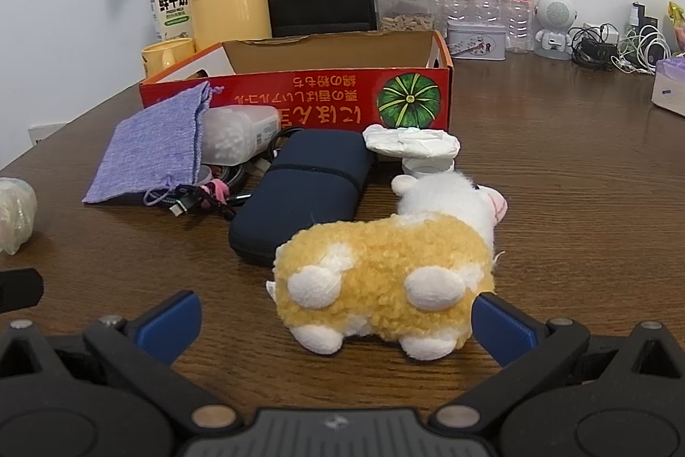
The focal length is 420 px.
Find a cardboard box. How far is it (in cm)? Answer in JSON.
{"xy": [351, 81], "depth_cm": 37.4}
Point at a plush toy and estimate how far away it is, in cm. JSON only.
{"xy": [403, 278], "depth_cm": 16.5}
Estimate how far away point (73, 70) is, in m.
1.03
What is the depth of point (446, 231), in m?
0.17
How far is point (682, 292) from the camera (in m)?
0.19
